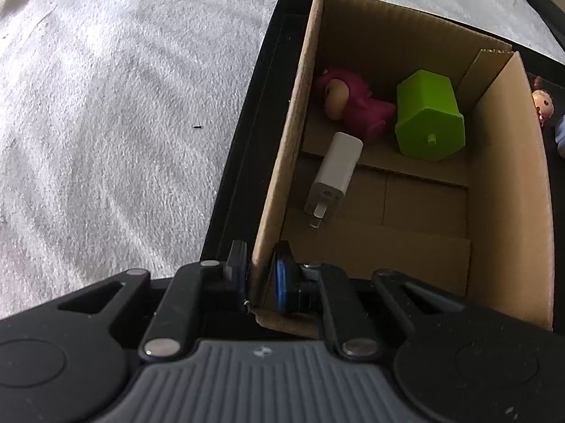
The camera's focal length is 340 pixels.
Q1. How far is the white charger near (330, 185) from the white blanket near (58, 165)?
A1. 211mm

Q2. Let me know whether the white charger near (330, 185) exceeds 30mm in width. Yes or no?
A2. No

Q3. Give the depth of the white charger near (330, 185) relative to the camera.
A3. 189mm

